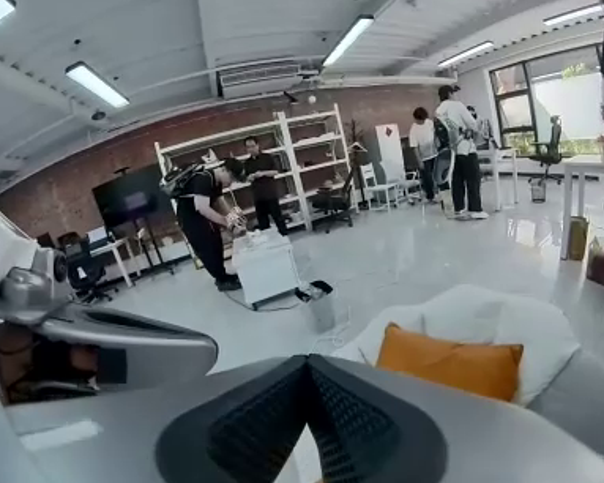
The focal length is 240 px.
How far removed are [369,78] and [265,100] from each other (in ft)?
6.84

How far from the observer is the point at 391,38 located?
2.98 metres

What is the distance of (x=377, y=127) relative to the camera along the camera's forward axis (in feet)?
13.19

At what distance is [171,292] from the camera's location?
2.75 metres

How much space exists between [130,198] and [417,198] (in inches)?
190.43

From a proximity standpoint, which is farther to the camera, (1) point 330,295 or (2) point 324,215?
(2) point 324,215

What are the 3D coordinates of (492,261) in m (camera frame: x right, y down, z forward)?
(1.557, 0.167, 1.617)

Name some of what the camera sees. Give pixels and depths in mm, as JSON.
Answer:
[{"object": "orange pillow", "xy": [453, 365], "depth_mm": 475}]

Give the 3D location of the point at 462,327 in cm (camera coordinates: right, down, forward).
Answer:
(45.3, 24.7, 57.2)

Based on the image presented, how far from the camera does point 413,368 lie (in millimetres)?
525

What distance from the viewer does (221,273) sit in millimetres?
2395

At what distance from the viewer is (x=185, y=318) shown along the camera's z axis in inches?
80.89

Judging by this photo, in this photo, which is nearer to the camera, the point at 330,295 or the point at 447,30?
the point at 330,295

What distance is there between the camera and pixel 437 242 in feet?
7.37

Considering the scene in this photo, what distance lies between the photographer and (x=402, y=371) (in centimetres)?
54.0

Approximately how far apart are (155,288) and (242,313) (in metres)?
1.91

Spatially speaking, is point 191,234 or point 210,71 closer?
point 191,234

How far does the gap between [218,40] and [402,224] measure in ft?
10.92
